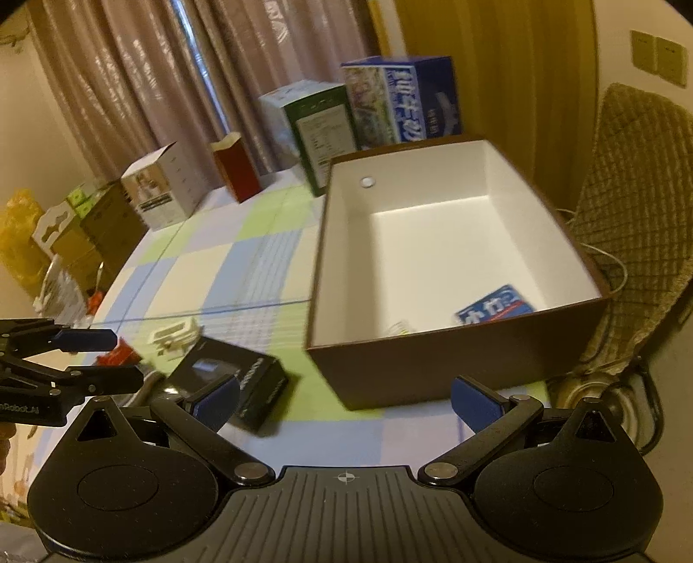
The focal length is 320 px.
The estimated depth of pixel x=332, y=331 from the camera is 30.7 centimeters.
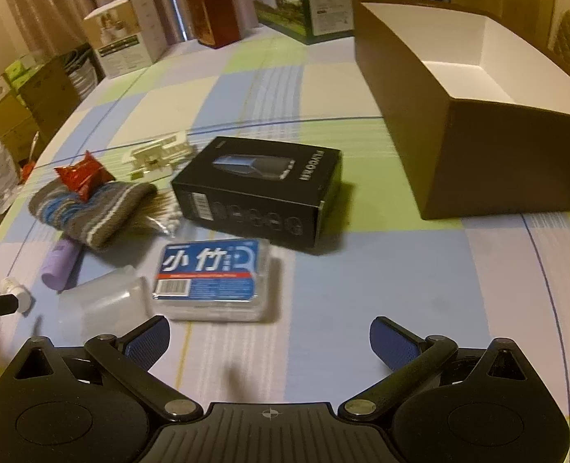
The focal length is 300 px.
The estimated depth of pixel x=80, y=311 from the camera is 19.8 centimeters.
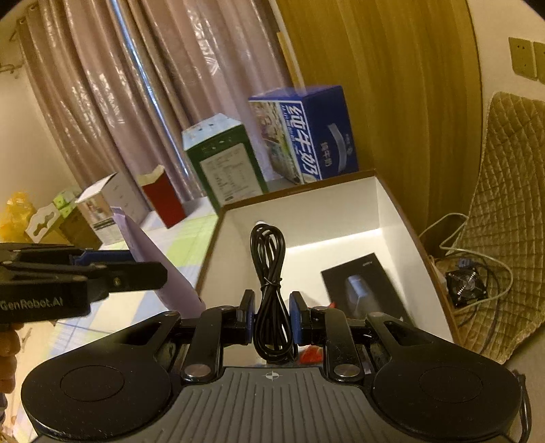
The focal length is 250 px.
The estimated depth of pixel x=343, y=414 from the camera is 4.2 centimeters.
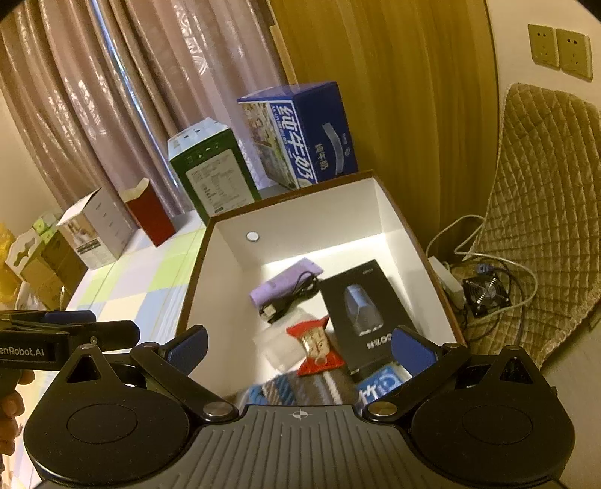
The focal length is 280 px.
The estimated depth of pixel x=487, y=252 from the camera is 66.2 centimeters.
